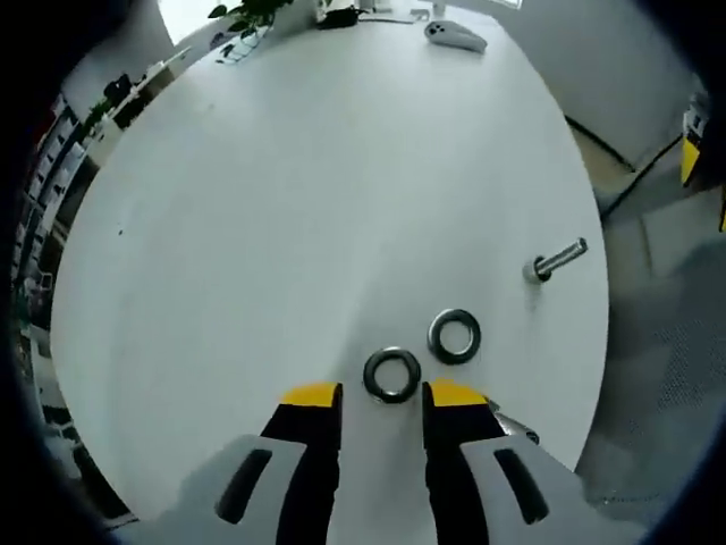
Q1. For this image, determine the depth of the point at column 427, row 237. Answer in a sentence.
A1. Its depth is about 17.3 cm.

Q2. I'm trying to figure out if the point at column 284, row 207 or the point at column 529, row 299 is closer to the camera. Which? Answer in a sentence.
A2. The point at column 529, row 299 is nearer.

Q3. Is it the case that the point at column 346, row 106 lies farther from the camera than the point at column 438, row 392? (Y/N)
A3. Y

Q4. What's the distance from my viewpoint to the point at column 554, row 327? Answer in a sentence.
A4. Its depth is about 15.0 cm.

